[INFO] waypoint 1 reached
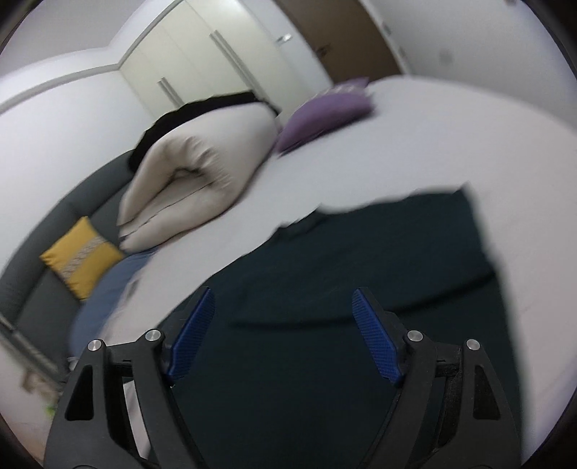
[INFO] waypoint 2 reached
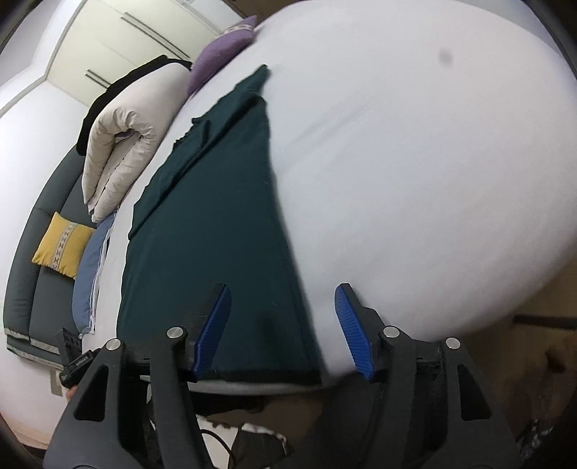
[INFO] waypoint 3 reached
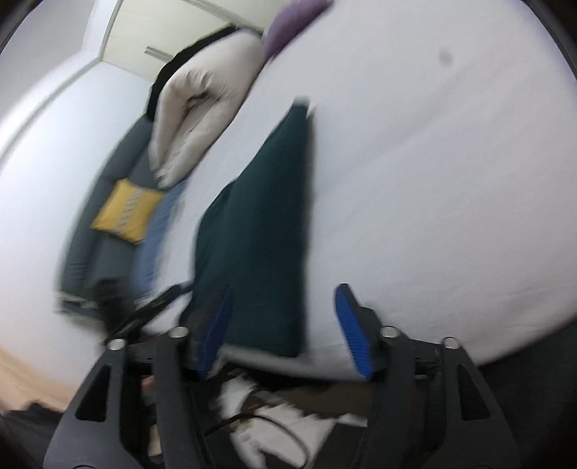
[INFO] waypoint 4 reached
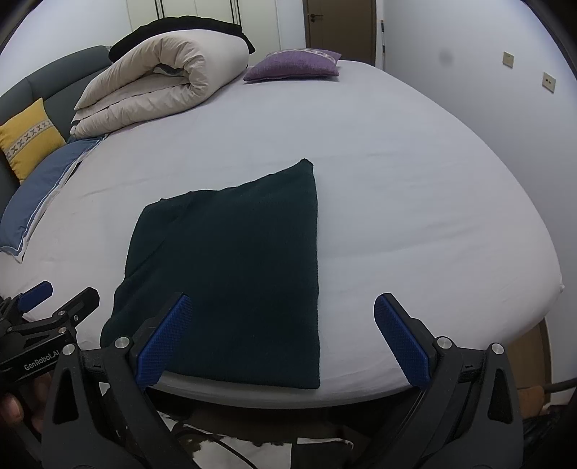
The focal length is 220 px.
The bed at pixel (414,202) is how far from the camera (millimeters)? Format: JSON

{"answer_mm": 248}

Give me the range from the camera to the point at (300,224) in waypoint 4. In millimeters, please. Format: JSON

{"answer_mm": 221}

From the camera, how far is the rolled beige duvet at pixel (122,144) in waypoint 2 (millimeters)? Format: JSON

{"answer_mm": 855}

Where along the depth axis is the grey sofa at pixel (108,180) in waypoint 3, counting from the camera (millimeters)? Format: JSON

{"answer_mm": 1352}

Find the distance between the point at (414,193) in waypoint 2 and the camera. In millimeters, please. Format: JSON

{"answer_mm": 119}

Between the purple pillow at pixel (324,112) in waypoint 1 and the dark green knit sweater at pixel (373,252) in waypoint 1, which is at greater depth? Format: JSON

{"answer": "purple pillow"}

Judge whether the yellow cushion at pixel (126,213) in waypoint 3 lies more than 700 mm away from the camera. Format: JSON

{"answer": true}

